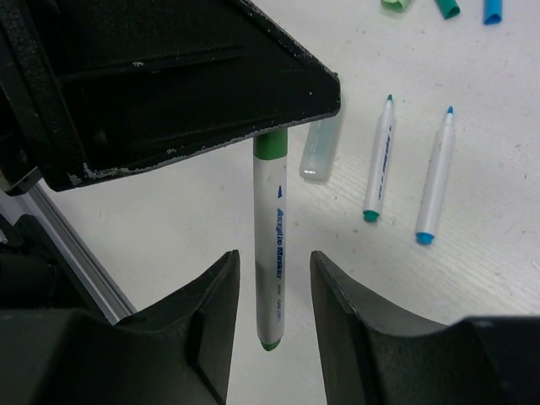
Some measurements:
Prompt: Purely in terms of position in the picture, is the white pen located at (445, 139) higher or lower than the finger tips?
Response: higher

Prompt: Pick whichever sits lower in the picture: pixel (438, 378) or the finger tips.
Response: pixel (438, 378)

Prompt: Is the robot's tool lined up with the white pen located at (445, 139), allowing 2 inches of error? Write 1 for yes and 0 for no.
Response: 0

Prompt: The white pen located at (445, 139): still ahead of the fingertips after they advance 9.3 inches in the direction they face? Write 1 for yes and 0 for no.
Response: 0

